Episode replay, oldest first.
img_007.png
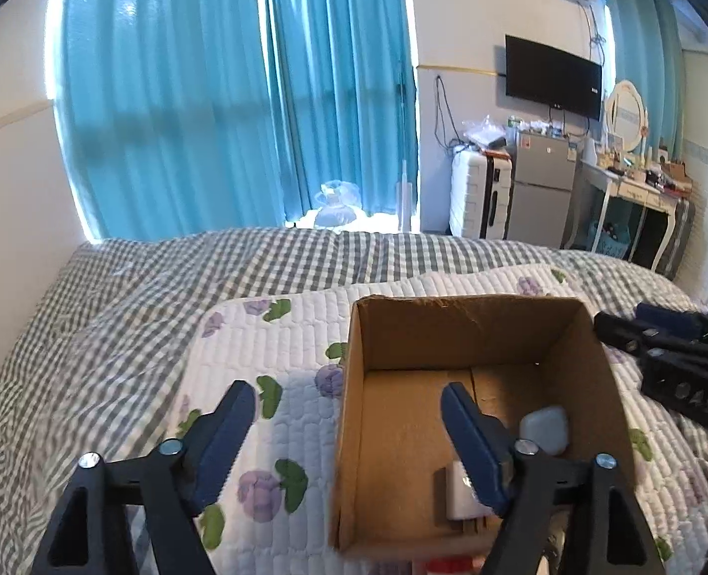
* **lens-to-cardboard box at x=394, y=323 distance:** 256 mm
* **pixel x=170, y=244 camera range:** 562 mm
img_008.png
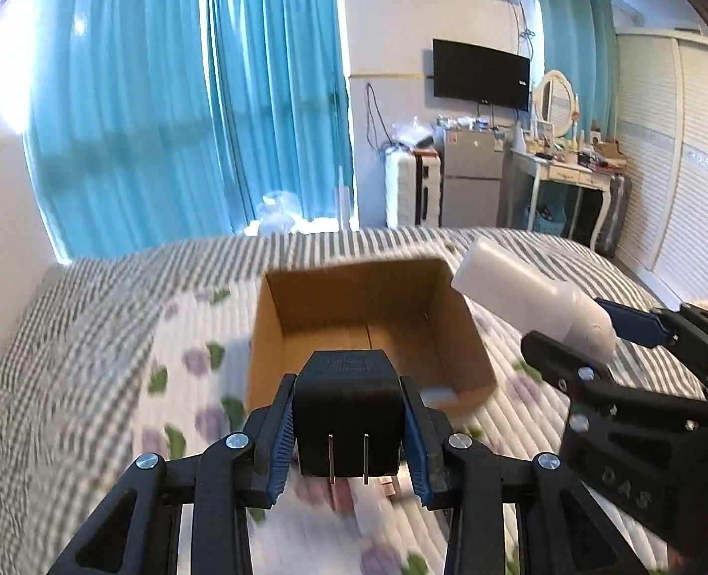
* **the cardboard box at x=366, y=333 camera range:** 414 mm
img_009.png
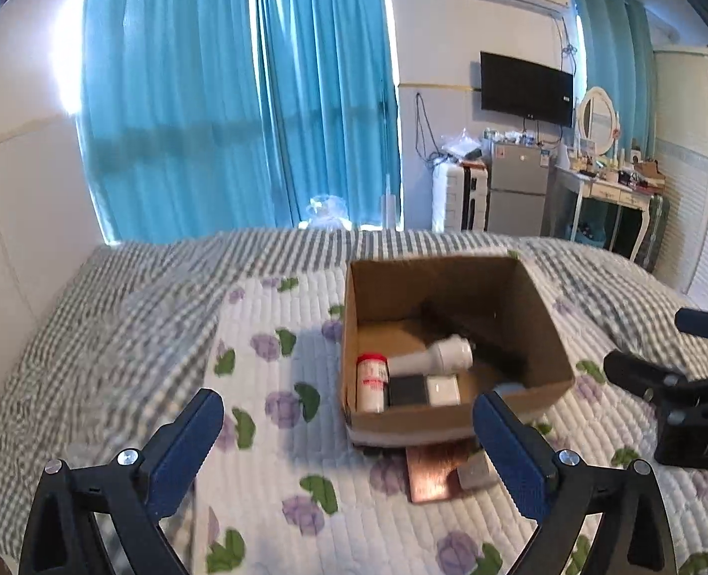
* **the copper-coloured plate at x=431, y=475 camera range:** 260 mm
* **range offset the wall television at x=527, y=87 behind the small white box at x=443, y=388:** 1198 mm
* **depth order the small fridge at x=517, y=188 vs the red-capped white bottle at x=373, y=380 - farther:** The small fridge
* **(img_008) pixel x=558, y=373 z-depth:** 104 mm
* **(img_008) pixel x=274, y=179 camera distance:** 2171 mm
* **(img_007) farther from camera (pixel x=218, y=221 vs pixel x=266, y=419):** Pixel x=218, y=221
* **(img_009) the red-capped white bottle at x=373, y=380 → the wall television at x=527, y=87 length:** 2233 mm
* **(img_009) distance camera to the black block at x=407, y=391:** 303 mm
